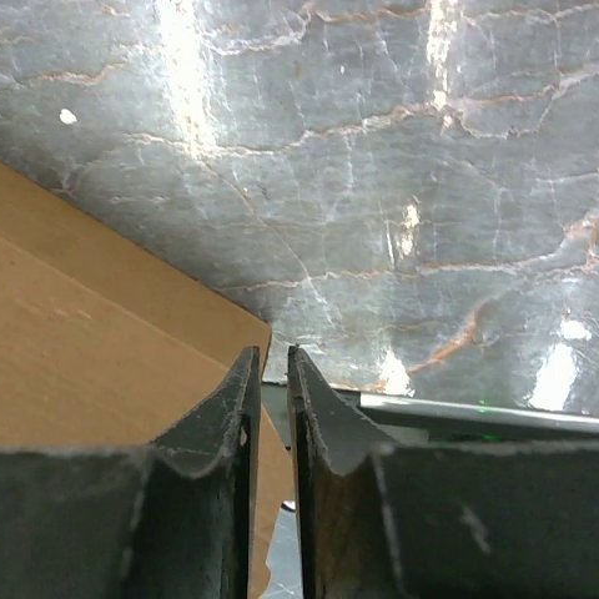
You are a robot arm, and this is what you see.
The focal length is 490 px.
Prompt: Euclidean distance, fingertips → the box located at (36, 330)? Reply in plain English.
Response: Looks like 9.4 centimeters.

